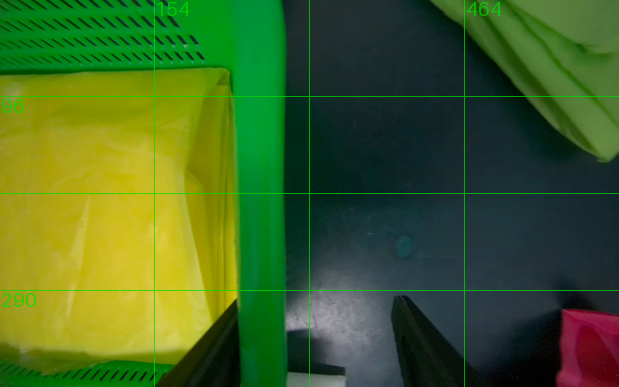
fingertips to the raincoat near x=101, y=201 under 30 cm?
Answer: Yes.
